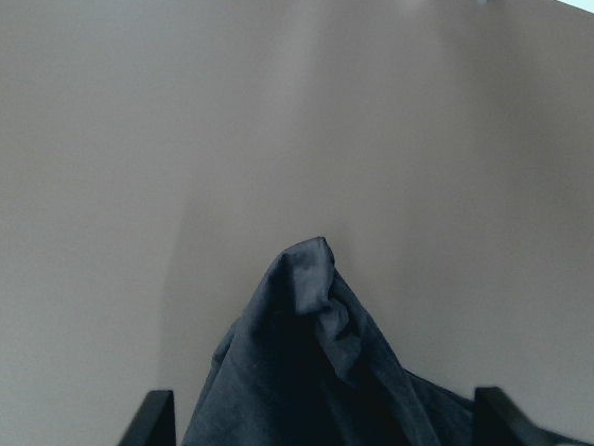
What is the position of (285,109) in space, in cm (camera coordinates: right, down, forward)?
(-0.9, -8.6, 37.4)

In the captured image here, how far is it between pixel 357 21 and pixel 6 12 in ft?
0.878

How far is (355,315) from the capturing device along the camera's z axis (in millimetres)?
271

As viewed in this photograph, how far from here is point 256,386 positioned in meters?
0.279

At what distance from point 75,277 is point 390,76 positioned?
0.280 meters

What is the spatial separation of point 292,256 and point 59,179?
163mm

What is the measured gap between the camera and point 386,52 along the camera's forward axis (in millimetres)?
407

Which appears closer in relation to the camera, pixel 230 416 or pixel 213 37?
pixel 230 416

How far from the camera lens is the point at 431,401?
1.022ft

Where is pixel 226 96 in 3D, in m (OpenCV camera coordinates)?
(-0.053, -0.095, 0.367)

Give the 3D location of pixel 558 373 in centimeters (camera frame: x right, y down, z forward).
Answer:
(18.5, 10.6, 35.4)

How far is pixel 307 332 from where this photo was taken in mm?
290

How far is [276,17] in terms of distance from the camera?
39.6 centimetres

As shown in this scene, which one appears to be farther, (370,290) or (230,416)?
(370,290)

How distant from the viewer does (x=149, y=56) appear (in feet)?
1.190

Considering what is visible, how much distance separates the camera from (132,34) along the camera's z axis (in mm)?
365

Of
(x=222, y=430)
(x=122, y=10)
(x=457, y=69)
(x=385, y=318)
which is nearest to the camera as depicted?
(x=222, y=430)

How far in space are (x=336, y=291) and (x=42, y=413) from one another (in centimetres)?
17.7

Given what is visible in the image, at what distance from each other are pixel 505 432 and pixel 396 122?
30.2 centimetres

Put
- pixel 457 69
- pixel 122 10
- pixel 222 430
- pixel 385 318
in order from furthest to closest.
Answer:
pixel 457 69
pixel 122 10
pixel 385 318
pixel 222 430

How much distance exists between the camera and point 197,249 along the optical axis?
0.323 meters

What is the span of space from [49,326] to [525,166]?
366 mm
